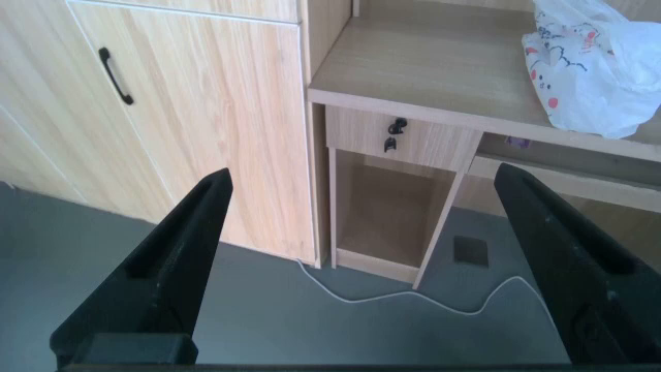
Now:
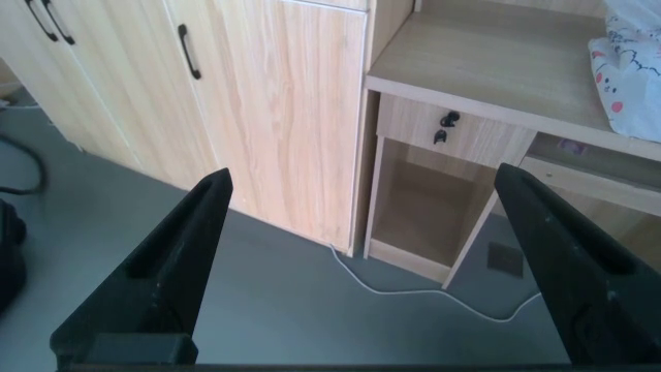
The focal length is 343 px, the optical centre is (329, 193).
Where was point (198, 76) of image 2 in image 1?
[130, 102]
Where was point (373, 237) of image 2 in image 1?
[338, 246]
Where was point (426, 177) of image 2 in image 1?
[385, 178]
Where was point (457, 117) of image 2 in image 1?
[404, 123]
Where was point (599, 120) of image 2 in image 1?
[539, 116]
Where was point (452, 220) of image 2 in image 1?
[415, 219]
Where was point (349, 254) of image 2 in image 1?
[317, 266]
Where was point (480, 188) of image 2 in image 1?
[439, 186]
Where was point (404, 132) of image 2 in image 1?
[354, 142]
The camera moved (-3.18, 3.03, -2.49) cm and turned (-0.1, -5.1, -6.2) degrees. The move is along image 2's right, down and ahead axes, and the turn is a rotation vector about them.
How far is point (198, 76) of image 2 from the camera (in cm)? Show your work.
In image 1: (130, 102)
Lens distortion: small
Without the rotation = (130, 102) rotated by (0.1, 5.1, 6.2) degrees = (179, 87)
Parallax in x = 179 - 198 = -19 px
Pixels from centre = 179 - 329 = -150 px
Depth = (focal length * move right - pixels from centre * move ahead) / parallax = (343 * (-3.18) - (-150) * (-2.49)) / (-19) = (-1090.74 - 373.5) / (-19) = -1464.24 / (-19) = 77.1 cm
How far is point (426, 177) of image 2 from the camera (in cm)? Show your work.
In image 1: (385, 178)
Lens distortion: small
Without the rotation = (385, 178) rotated by (0.1, 5.1, 6.2) degrees = (418, 185)
Parallax in x = 418 - 426 = -8 px, too small to triangulate
Depth by eye ~ 116.3 cm
